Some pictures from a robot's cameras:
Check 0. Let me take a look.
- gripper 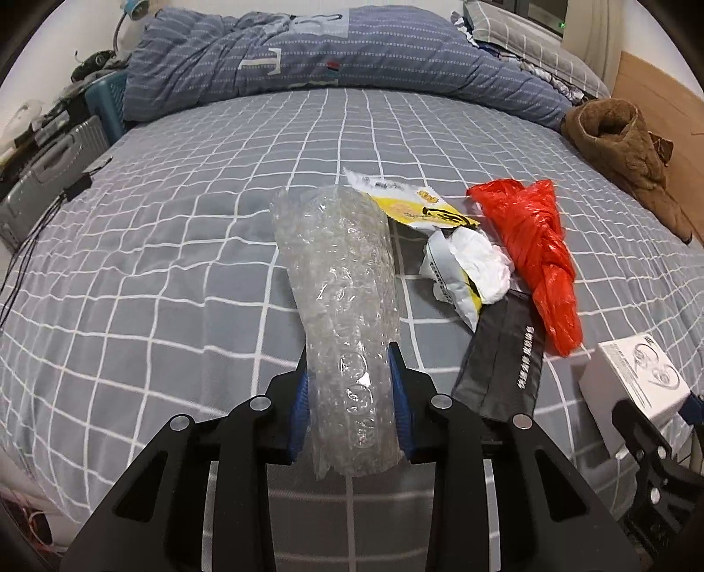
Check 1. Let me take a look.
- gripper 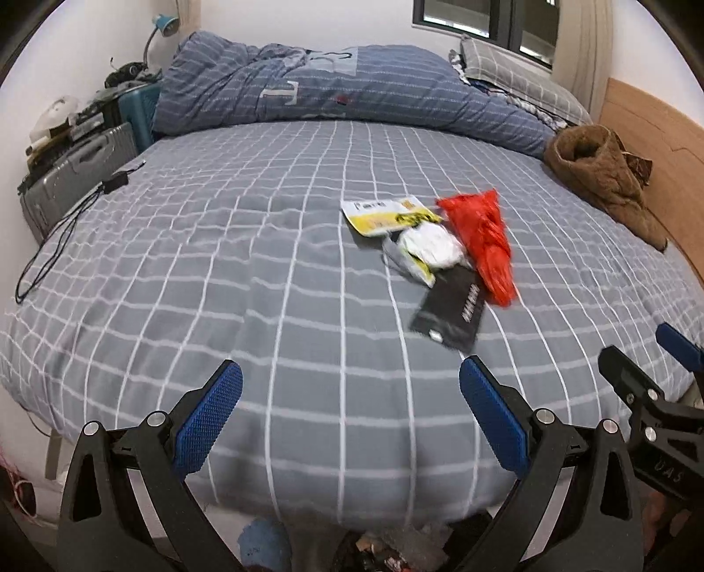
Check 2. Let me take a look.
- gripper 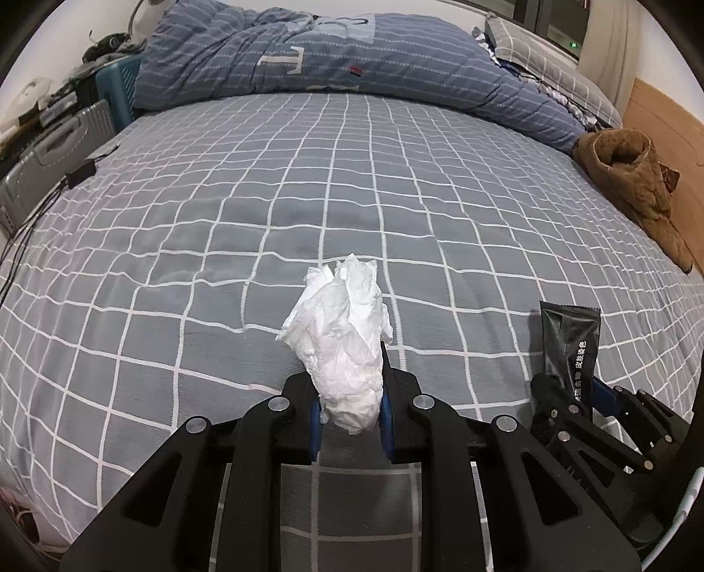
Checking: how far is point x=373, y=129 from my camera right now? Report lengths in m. 0.419 m
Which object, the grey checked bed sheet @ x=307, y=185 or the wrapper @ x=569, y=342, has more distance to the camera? the grey checked bed sheet
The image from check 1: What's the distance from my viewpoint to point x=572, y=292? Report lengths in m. 0.261 m
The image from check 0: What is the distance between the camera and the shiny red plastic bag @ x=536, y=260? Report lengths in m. 0.169 m
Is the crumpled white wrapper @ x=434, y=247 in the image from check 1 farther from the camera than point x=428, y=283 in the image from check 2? yes
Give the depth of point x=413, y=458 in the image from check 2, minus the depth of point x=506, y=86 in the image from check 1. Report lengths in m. -0.607 m
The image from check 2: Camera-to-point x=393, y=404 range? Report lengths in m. 0.078 m
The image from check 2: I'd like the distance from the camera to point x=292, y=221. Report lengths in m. 0.224 m
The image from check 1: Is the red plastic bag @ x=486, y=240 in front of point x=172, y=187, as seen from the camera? yes
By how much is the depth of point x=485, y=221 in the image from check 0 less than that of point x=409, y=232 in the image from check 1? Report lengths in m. 0.053 m
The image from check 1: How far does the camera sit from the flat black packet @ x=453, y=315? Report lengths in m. 0.231 m
